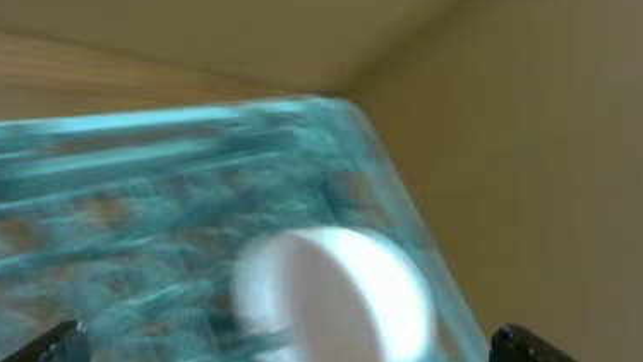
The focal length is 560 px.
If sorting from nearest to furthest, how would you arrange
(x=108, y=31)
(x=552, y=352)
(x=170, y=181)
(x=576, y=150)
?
(x=552, y=352) < (x=170, y=181) < (x=108, y=31) < (x=576, y=150)

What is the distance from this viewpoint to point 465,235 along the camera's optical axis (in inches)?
26.22

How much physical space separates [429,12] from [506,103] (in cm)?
14.0

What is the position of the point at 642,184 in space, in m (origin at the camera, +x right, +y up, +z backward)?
(0.312, -0.002, -0.560)

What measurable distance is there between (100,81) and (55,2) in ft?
0.264

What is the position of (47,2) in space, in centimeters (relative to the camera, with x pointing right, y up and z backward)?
(-20.8, 13.5, -40.1)

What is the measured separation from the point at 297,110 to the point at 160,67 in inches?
5.66

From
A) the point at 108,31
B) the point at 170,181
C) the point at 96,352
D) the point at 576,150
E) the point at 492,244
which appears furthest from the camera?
the point at 492,244

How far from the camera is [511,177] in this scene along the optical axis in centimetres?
63.4

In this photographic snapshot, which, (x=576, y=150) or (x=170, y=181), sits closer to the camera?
(x=170, y=181)

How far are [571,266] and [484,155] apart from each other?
0.490 ft

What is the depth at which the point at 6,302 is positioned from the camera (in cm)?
30.9

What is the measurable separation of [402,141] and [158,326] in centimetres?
43.6

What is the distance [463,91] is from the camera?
0.665 m

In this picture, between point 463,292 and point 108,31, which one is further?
point 463,292

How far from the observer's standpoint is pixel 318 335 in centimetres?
33.7

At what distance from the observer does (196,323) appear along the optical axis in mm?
380

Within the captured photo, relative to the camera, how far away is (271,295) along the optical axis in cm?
35.3

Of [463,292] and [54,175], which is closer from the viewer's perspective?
[54,175]

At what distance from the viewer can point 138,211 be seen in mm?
378

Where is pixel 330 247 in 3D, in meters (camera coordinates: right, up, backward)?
(0.004, -0.038, -0.323)

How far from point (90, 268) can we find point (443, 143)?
1.501 ft

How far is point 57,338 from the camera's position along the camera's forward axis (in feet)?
0.275
